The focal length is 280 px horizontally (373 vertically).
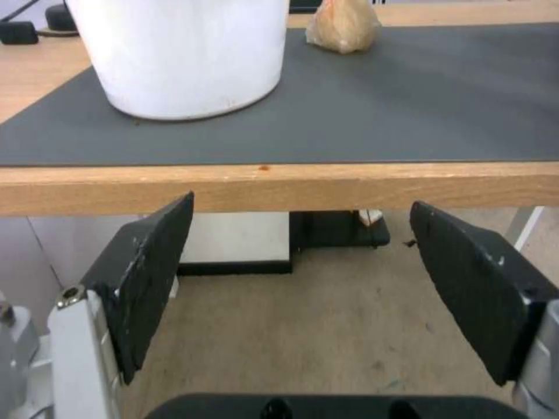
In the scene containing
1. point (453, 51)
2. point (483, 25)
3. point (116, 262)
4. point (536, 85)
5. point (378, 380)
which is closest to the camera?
point (116, 262)

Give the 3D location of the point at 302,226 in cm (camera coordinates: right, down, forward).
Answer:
(11.3, 5.6, 130.1)

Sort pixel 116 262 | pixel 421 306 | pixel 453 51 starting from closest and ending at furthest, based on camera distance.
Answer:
pixel 116 262 → pixel 453 51 → pixel 421 306

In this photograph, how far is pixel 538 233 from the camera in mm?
1317

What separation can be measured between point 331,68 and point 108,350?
35.7 cm

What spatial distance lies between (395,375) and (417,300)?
275mm

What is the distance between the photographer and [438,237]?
0.107 meters

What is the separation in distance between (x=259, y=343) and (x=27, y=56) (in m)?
0.820

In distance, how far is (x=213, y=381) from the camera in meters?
0.896

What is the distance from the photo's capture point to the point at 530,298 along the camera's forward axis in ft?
0.242

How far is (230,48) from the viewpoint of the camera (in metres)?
0.245

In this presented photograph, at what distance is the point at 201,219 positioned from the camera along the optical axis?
3.583 feet

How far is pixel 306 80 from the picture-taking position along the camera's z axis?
339 mm

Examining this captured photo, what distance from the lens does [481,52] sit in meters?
0.413

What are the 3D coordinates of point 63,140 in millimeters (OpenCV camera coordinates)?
(-188, -46, 247)

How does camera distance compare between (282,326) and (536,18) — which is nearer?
(536,18)

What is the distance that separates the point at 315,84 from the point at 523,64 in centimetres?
29.0

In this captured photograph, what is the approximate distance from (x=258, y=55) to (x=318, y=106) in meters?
0.070

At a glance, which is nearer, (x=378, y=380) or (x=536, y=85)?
(x=536, y=85)

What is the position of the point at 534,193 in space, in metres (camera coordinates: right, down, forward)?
(0.202, -0.010, 0.220)

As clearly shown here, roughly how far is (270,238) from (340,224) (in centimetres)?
37.2

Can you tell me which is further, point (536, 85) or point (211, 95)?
point (536, 85)

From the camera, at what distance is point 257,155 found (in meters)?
0.228
